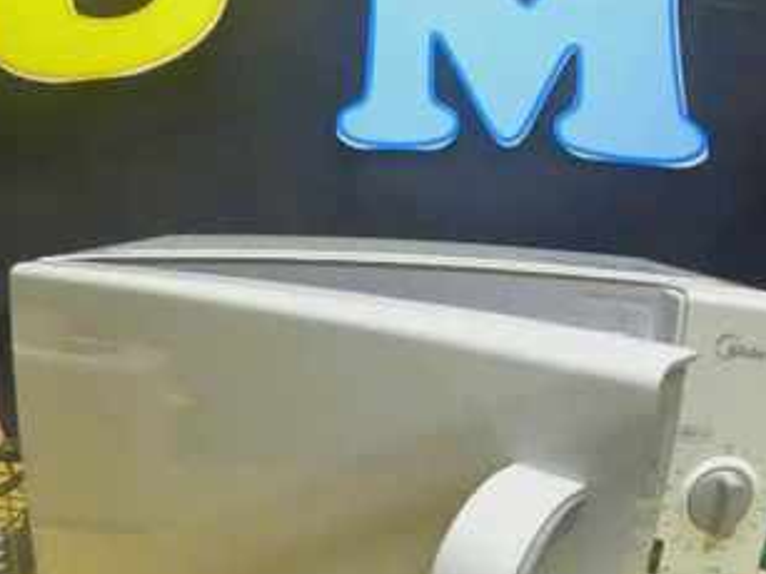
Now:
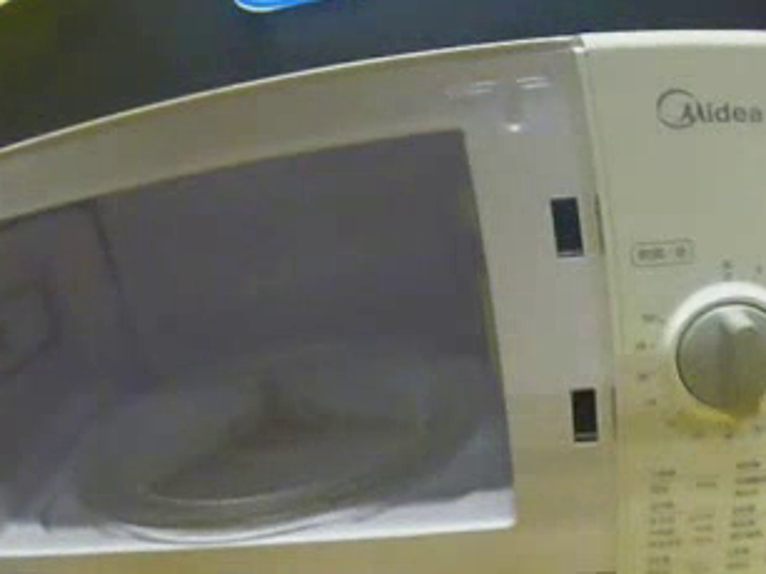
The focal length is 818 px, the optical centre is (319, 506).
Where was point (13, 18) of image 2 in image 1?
[133, 90]
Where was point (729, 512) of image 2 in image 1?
out of view
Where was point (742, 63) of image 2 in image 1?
out of view
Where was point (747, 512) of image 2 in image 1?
out of view
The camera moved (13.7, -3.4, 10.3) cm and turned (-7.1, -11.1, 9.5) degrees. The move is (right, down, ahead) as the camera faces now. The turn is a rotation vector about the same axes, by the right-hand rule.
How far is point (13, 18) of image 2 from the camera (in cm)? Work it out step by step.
Same point in image 1: (133, 90)
Lens distortion: too large to triangulate
Depth by eye ≈ 56.5 cm
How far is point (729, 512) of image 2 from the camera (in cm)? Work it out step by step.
Same point in image 1: out of view, so can't triangulate
Depth by eye ≈ 26.8 cm
